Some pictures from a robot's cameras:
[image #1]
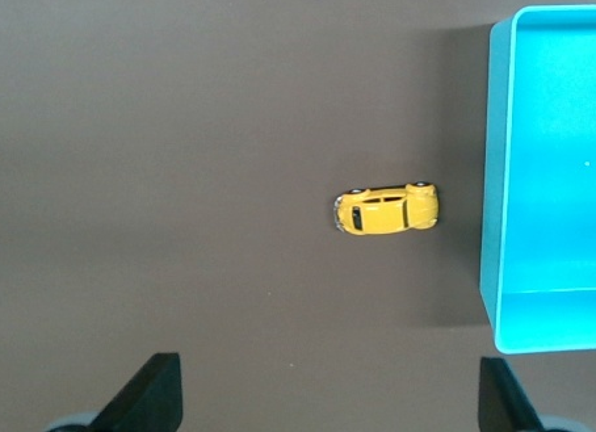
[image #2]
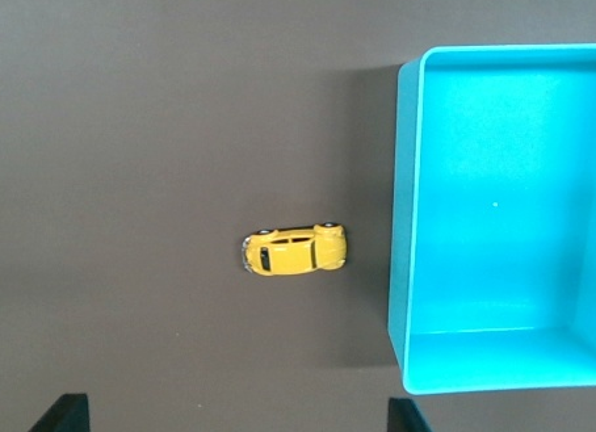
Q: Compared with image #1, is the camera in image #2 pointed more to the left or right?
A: right
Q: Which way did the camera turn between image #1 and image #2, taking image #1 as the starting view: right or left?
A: right
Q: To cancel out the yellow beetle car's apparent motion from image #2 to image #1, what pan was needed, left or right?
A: right
